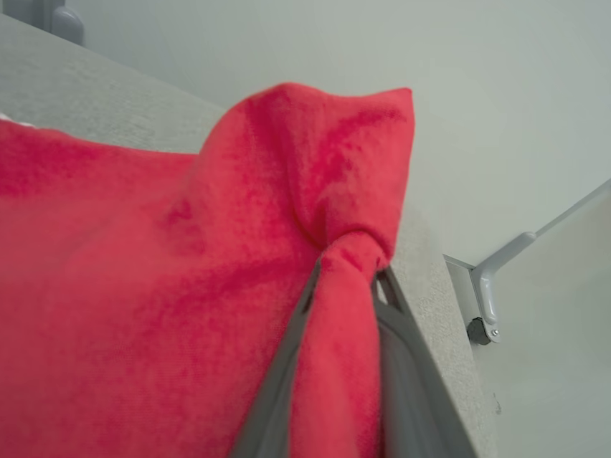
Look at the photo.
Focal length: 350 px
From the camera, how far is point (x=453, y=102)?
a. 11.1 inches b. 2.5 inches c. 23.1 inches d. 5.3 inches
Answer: c
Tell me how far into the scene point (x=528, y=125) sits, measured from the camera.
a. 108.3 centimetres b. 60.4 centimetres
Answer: b
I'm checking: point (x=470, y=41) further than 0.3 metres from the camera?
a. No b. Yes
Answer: b
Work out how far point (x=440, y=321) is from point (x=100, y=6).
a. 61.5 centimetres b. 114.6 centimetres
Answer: a
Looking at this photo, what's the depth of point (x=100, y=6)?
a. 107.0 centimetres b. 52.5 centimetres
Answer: b
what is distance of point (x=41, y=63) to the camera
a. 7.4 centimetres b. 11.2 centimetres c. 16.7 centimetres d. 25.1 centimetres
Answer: d
